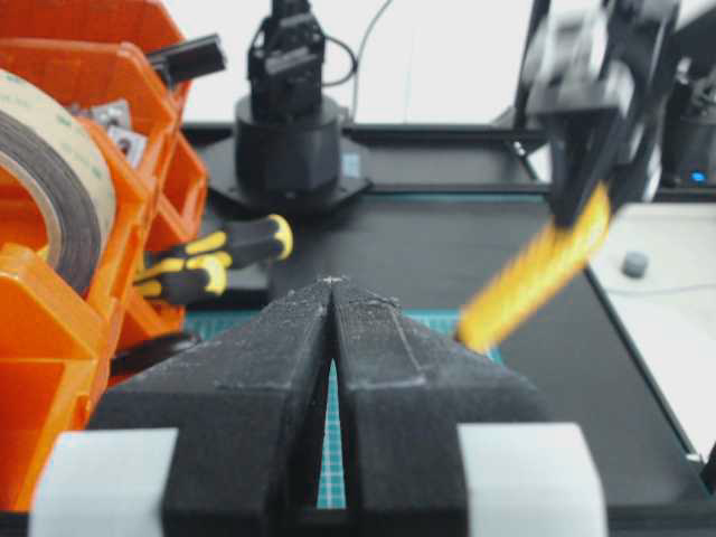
Operator: Could you work out the distance between the bright white backdrop near (446, 57) and the surface at (369, 517)? (Unit: cm) Leave out the unit.
Robot: 160.7
Operator: Let me know the depth of the bright white backdrop near (446, 57). (Unit: cm) Leave out the unit.
Robot: 156.9
Operator: Let me know the depth of the surface at (622, 179). (Unit: cm) Leave out the unit.
Robot: 34.9
Operator: Is it the surface at (691, 238) or the surface at (320, 178) that's farther from the camera?
Robot: surface at (691, 238)
Operator: What's farther from the viewpoint: the surface at (92, 17) or the surface at (369, 517)?
Robot: surface at (92, 17)
Operator: From the camera's point of view, is the surface at (653, 440) more than 120 centimeters away?
Robot: No.
Operator: For the log: distance between the surface at (92, 17) and the surface at (653, 440)? (Unit: cm) Leave out the unit.
Robot: 60.4
